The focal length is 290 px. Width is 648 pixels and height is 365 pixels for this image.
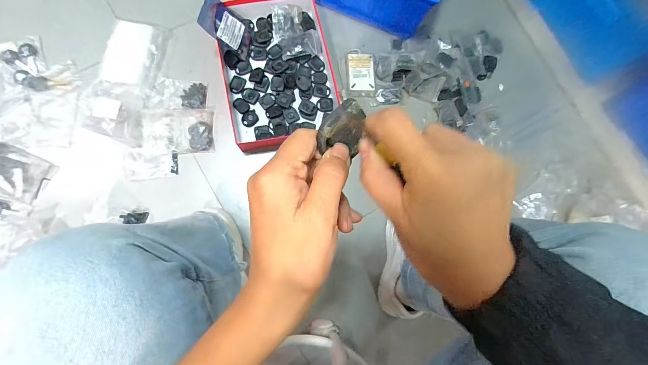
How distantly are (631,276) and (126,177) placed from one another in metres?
0.79

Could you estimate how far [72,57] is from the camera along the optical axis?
642 mm

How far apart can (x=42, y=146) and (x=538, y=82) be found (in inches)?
44.27

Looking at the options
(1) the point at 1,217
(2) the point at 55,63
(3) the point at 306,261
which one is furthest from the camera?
(2) the point at 55,63

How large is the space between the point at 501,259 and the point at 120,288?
0.760ft

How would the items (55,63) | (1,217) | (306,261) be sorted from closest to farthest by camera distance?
(306,261), (1,217), (55,63)

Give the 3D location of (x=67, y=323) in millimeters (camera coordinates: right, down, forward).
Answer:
(-151, 83, 173)

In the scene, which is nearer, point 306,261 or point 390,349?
point 306,261

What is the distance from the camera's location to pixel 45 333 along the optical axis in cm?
16.8

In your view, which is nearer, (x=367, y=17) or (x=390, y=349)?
(x=390, y=349)

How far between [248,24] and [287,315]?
69.3 cm

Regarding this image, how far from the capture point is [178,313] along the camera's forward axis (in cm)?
22.0

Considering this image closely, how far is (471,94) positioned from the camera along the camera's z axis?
0.69 meters

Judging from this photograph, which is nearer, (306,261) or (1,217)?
(306,261)

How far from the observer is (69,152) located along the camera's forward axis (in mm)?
620

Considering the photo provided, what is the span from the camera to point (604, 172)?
2.227ft

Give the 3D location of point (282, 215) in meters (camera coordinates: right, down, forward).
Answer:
(-0.022, 0.018, 0.157)

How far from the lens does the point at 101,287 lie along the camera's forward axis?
0.605 ft

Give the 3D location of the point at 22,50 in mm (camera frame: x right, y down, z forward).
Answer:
(-645, -281, 629)

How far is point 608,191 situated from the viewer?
674 millimetres

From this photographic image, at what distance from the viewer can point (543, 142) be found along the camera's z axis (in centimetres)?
70.1

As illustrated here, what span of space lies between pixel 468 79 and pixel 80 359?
781 millimetres

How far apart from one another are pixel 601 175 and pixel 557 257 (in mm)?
647
